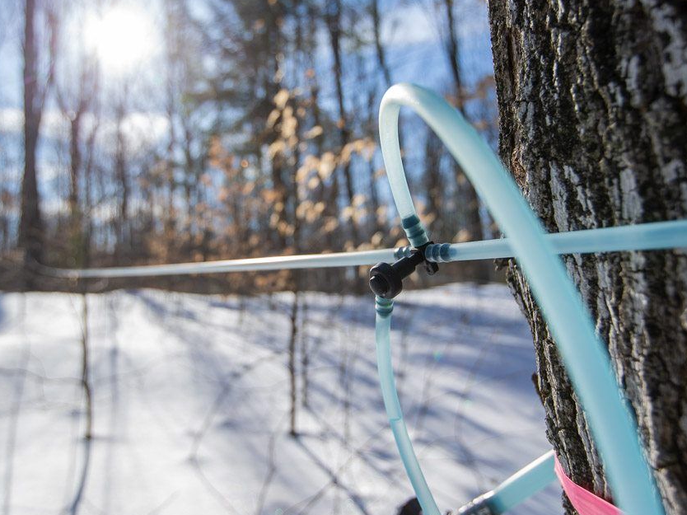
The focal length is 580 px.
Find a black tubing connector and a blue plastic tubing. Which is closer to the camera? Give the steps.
Black tubing connector: pixel (398, 273), depth ≈ 29.2 cm
Blue plastic tubing: pixel (523, 484), depth ≈ 34.1 cm
Depths: 29.2 < 34.1
Closer to the camera: black tubing connector
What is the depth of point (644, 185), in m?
0.230
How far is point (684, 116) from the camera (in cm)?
21.7
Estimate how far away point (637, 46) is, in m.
0.229
